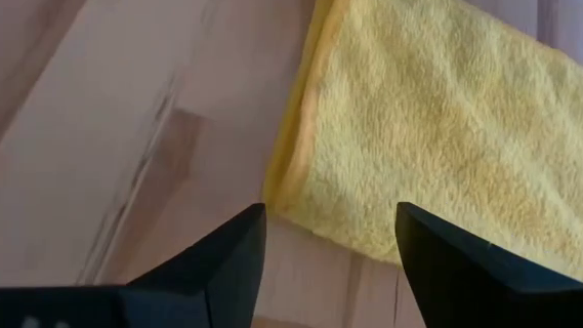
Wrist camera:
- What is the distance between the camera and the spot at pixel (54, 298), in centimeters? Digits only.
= 3.6
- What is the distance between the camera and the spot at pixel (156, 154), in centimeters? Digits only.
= 12.1
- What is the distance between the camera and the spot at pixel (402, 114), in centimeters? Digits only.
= 15.5
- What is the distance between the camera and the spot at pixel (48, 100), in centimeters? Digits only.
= 11.6
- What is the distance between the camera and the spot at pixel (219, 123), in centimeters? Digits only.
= 13.1
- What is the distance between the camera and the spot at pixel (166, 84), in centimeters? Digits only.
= 12.8
